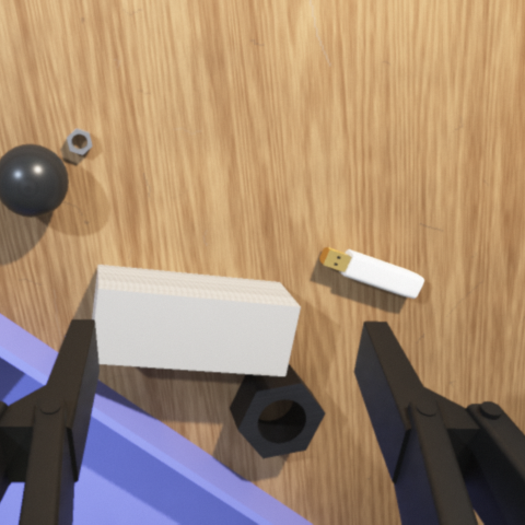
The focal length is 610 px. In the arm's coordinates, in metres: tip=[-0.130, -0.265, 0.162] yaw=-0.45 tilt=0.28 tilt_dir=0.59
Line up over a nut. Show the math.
Nut: pixel (76, 149)
Where the gripper would land: (180, 242)
Offset right in the image ≈ -0.045 m
Offset up in the image ≈ 0.045 m
Image right, in the arm's axes = (cos(yaw), sin(yaw)) = (cos(-0.45), sin(-0.45)) = (0.900, -0.435)
Image up, in the arm's axes = (-sin(yaw), cos(yaw)) = (0.435, 0.900)
Move = offset right × image right + offset up × image up = -0.045 × (0.900, -0.435) + 0.045 × (0.435, 0.900) = (-0.021, 0.060) m
Goal = tip + move = (-0.130, -0.265) + (-0.021, 0.060) = (-0.151, -0.205) m
Length of the move = √((-0.021)² + 0.060²) = 0.064 m
Lined up before moving (within 0.02 m)? 0.064 ≥ 0.02, so no
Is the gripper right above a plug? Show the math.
Plug: pixel (373, 271)
Where the gripper would land: (180, 242)
Offset right in the image ≈ 0.091 m
Offset up in the image ≈ -0.014 m
Image right, in the arm's axes = (cos(yaw), sin(yaw)) = (cos(-0.45), sin(-0.45)) = (0.900, -0.435)
Image up, in the arm's axes = (-sin(yaw), cos(yaw)) = (0.435, 0.900)
Move = offset right × image right + offset up × image up = 0.091 × (0.900, -0.435) + (-0.014) × (0.435, 0.900) = (0.076, -0.052) m
Goal = tip + move = (-0.130, -0.265) + (0.076, -0.052) = (-0.054, -0.317) m
Length of the move = √(0.076² + (-0.052)²) = 0.092 m
Lined up (within 0.02 m)? 0.092 ≥ 0.02, so no
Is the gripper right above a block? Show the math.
Block: pixel (193, 322)
Where the gripper would land: (180, 242)
Offset right in the image ≈ 0.001 m
Offset up in the image ≈ -0.026 m
Image right, in the arm's axes = (cos(yaw), sin(yaw)) = (cos(-0.45), sin(-0.45)) = (0.900, -0.435)
Image up, in the arm's axes = (-sin(yaw), cos(yaw)) = (0.435, 0.900)
Move = offset right × image right + offset up × image up = 0.001 × (0.900, -0.435) + (-0.026) × (0.435, 0.900) = (-0.010, -0.024) m
Goal = tip + move = (-0.130, -0.265) + (-0.010, -0.024) = (-0.140, -0.289) m
Length of the move = √((-0.010)² + (-0.024)²) = 0.026 m
Lined up (within 0.02 m)? 0.026 ≥ 0.02, so no
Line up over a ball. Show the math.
Ball: pixel (31, 181)
Where the gripper would land: (180, 242)
Offset right in the image ≈ -0.062 m
Offset up in the image ≈ 0.036 m
Image right, in the arm's axes = (cos(yaw), sin(yaw)) = (cos(-0.45), sin(-0.45)) = (0.900, -0.435)
Image up, in the arm's axes = (-sin(yaw), cos(yaw)) = (0.435, 0.900)
Move = offset right × image right + offset up × image up = -0.062 × (0.900, -0.435) + 0.036 × (0.435, 0.900) = (-0.040, 0.059) m
Goal = tip + move = (-0.130, -0.265) + (-0.040, 0.059) = (-0.170, -0.206) m
Length of the move = √((-0.040)² + 0.059²) = 0.071 m
Lined up before moving (within 0.02 m)? 0.071 ≥ 0.02, so no
